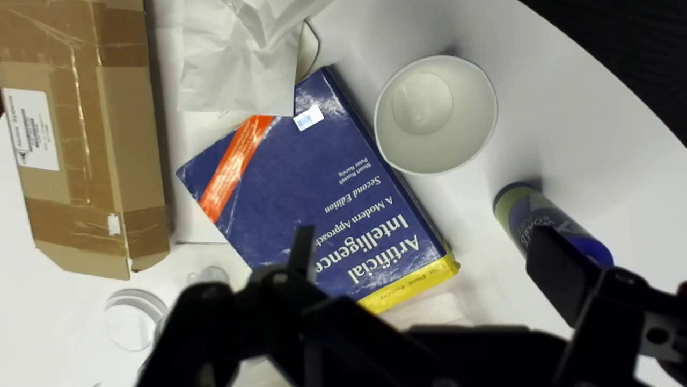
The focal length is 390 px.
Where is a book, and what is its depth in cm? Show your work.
Position in the image: (301, 177)
Edge pixels: (250, 117), (382, 312)
Size in the image = √((382 - 250)² + (312 - 117)²) = 235 px
Physical size ≈ 24.1 cm
Depth = focal length · physical size / size in the image = 390 · 24.1 / 235 = 40.0 cm
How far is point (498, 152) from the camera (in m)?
0.404
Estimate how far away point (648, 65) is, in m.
1.107
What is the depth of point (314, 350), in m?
0.095
